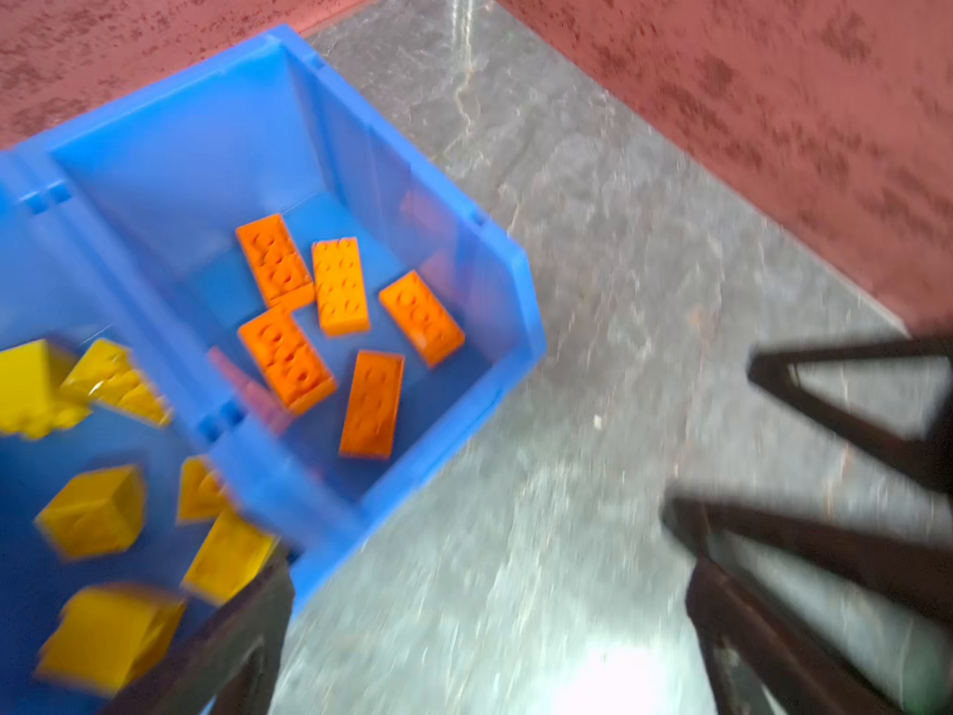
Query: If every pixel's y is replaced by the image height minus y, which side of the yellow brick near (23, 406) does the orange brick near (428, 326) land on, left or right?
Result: right
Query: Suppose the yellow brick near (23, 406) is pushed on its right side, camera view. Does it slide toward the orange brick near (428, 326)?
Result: no
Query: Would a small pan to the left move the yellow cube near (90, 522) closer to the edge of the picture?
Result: no
